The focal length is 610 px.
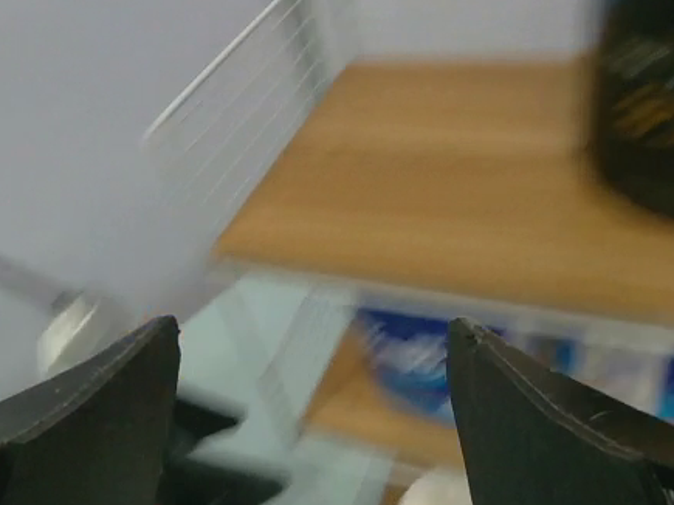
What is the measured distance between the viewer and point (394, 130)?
1.089ft

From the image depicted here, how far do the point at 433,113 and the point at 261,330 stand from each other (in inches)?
20.75

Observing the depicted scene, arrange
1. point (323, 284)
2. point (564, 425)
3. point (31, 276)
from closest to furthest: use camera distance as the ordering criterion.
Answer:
1. point (564, 425)
2. point (323, 284)
3. point (31, 276)

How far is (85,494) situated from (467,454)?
0.078 m

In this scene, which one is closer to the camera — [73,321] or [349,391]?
[73,321]

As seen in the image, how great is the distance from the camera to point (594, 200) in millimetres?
258

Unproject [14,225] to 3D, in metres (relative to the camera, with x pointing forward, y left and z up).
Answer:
(0.667, 0.363, 0.031)

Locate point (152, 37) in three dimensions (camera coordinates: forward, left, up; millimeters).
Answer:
(705, 217, 252)

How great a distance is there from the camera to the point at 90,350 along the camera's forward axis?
35.9 centimetres

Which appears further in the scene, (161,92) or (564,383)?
(161,92)

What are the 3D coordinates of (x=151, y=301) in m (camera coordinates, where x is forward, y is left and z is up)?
(0.837, 0.260, -0.068)

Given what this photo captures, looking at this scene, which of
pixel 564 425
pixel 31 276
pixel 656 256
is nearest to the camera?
pixel 564 425

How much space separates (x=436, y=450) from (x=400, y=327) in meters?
0.094

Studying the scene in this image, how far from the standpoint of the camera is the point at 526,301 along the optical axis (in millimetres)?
225

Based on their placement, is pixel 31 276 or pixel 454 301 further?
pixel 31 276

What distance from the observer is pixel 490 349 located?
0.384ft

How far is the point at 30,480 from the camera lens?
7.2 cm

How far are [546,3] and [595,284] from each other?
16.06 inches

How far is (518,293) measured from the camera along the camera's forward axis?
0.750 feet

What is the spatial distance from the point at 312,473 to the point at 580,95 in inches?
18.82

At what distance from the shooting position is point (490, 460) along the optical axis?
0.112 meters

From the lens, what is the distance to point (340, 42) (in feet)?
2.364

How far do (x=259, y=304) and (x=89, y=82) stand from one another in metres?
0.358
